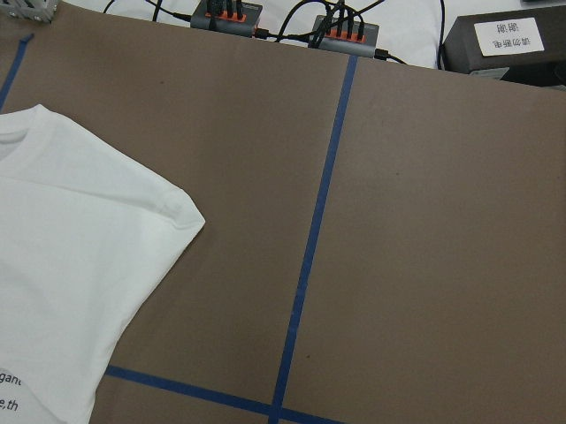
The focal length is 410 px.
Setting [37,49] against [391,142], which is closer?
[391,142]

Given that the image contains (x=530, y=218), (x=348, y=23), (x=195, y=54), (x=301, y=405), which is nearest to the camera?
(x=301, y=405)

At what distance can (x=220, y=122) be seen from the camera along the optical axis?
47.1 centimetres

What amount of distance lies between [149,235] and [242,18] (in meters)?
0.35

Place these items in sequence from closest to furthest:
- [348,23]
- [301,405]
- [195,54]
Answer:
[301,405] < [195,54] < [348,23]

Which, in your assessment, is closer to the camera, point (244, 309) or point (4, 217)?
point (244, 309)

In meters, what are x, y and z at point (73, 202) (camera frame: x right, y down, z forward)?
(-0.232, -0.009, 0.451)

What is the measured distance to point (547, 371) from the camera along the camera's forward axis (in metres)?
0.40

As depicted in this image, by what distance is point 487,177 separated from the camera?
0.44 meters

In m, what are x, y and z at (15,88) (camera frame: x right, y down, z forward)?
(-0.324, -0.147, 0.491)

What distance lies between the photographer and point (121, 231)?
0.44 metres

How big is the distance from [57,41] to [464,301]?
1.839 feet

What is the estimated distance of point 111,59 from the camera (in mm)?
496

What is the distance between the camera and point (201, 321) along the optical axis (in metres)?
0.42

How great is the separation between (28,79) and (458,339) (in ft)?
1.87

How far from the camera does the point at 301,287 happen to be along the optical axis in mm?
423

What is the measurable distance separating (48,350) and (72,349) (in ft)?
0.09

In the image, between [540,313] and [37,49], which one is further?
[37,49]

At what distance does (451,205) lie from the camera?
1.439 ft

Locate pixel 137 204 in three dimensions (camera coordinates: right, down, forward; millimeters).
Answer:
(-161, -7, 450)

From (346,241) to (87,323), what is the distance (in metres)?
0.28

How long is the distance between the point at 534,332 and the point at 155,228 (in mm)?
400

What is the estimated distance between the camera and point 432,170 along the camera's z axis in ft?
1.47
